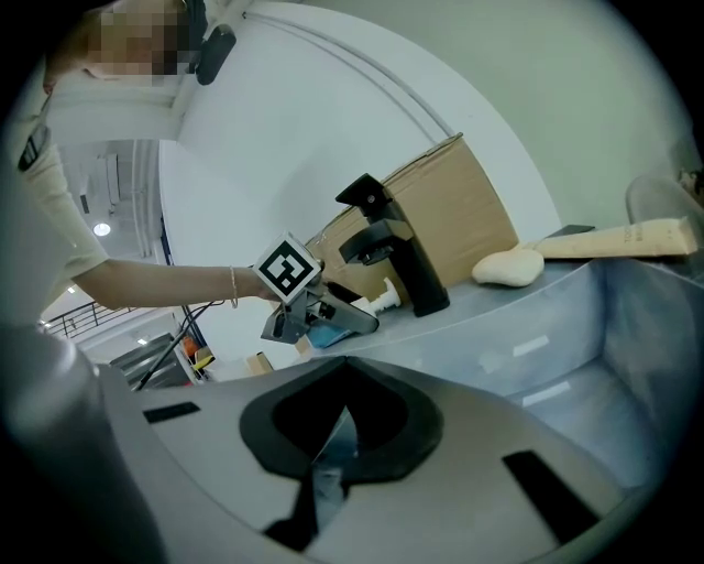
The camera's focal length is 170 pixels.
Estimate how far from the lens point x=201, y=325 is. A rough figure will do.
Answer:
roughly 1306 millimetres
How far from the camera would you say the bottle at x=386, y=297 is? A rough figure will do.
Answer:
roughly 271 millimetres
Range to point x=296, y=132? A rough figure will do.
Answer:
roughly 328 millimetres
Who's farther from the camera here, point x=239, y=356 or point x=311, y=183?
Answer:
point x=239, y=356
Of point x=218, y=169 and point x=505, y=239, which sits deeper in the scene?
Answer:
point x=218, y=169
What's the z-distance of point x=494, y=259 from the camera? A rough figure will do.
Answer:
roughly 161 millimetres
Can you measure point x=218, y=169 to point x=311, y=183? A rough figure will do.
Answer:
roughly 564 millimetres
